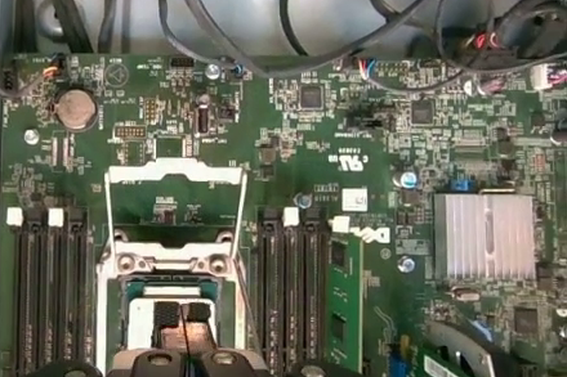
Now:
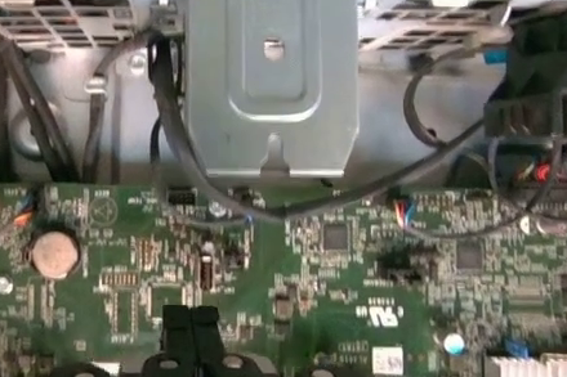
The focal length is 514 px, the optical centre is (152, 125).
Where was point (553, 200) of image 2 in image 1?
[490, 65]
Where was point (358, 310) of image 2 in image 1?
[330, 158]
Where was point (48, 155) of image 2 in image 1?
[69, 33]
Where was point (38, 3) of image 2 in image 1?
out of view
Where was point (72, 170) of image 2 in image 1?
[89, 47]
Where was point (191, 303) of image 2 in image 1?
[190, 151]
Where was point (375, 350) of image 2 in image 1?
[344, 191]
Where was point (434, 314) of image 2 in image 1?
[393, 161]
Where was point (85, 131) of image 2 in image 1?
[100, 16]
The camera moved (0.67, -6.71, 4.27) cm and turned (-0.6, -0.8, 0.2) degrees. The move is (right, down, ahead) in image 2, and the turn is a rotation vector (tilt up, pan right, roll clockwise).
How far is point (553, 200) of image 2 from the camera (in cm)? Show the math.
In image 1: (490, 65)
Lens distortion: too large to triangulate
Estimated depth ≈ 21.7 cm
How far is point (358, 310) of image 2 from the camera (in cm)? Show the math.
In image 1: (330, 158)
Lens distortion: small
Corrected for the turn = (330, 158) rotated by (0.6, 0.8, -0.2) degrees = (338, 152)
Shift in y = 152 − 310 = -158 px
Pixels from centre = 152 − 125 = 27 px
Depth = (focal length × move down − pixels from centre × move ahead) ÷ shift = (514 × (-6.71) − 27 × 4.27) ÷ (-158) = (-3448.94 − 115.29) ÷ (-158) = -3564.23 ÷ (-158) = 22.6 cm
